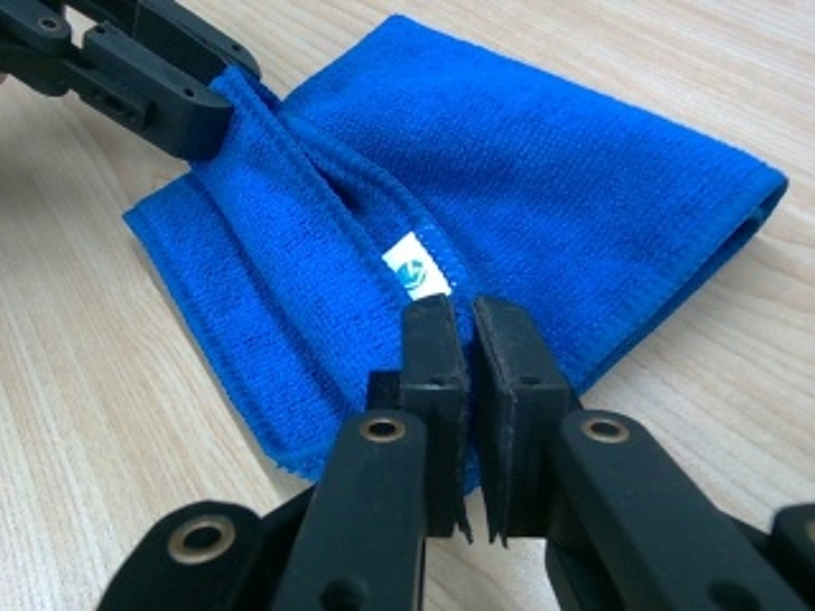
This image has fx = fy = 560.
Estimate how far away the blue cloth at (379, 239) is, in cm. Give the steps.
True size ≈ 14.8 cm
Endpoints: (179, 305), (697, 135)
Apparent size = √((697 - 179)² + (305 - 135)²) = 545 px
Distance from the camera = focal length · true size / apparent size = 560 · 14.8 / 545 = 15.2 cm
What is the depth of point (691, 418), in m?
0.13
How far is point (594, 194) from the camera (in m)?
0.14
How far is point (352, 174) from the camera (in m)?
0.16
